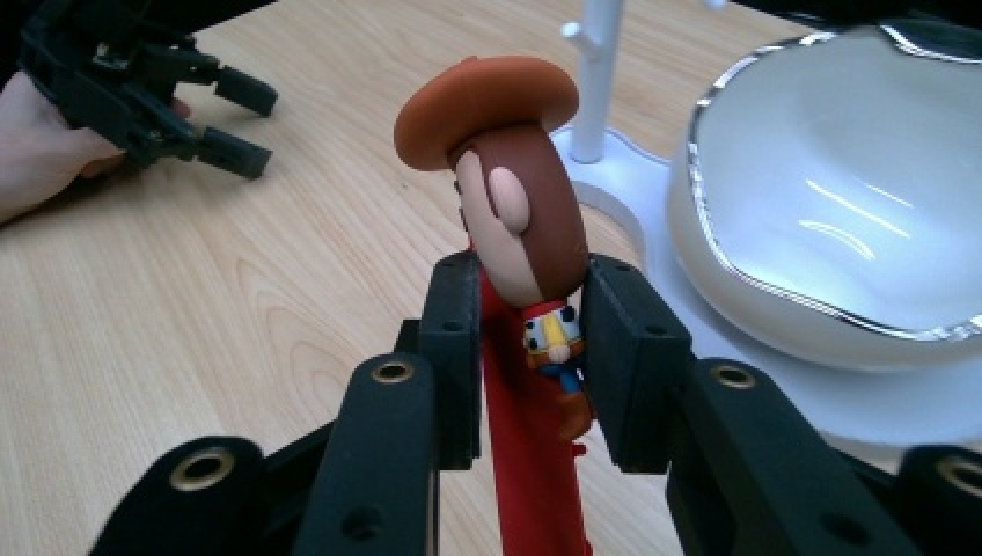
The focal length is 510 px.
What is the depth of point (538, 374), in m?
0.10
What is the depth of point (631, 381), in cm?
7.4
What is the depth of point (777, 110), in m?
0.23
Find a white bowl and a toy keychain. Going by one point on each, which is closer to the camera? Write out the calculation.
White bowl: pixel (827, 195), depth ≈ 24.4 cm
Toy keychain: pixel (478, 119), depth ≈ 9.3 cm
Depths: 9.3 < 24.4
Answer: toy keychain
